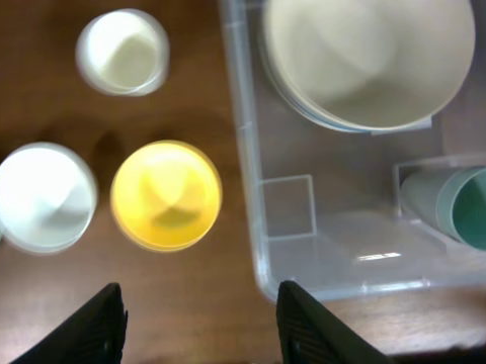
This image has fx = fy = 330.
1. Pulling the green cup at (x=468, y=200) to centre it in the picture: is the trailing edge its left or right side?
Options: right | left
right
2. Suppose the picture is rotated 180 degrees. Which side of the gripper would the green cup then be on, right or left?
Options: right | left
left
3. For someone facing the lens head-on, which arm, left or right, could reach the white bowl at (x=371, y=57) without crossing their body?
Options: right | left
left
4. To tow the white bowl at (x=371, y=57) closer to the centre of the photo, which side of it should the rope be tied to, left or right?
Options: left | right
left
